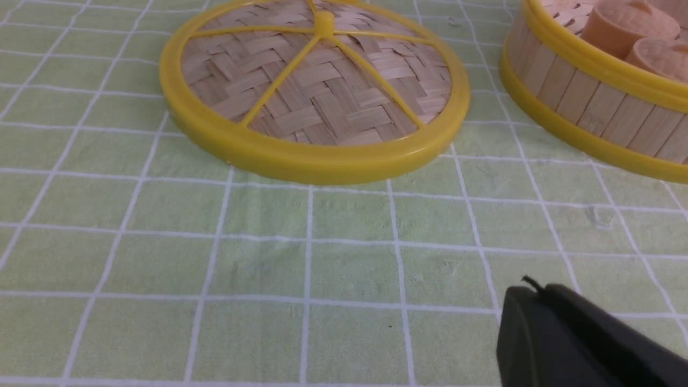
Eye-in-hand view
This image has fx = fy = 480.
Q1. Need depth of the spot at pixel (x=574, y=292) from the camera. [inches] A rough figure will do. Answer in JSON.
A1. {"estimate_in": 10}

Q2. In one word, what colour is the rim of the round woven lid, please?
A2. Yellow

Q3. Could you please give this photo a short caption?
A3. Woven lid and basket on tiles

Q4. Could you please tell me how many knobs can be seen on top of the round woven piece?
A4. Just one

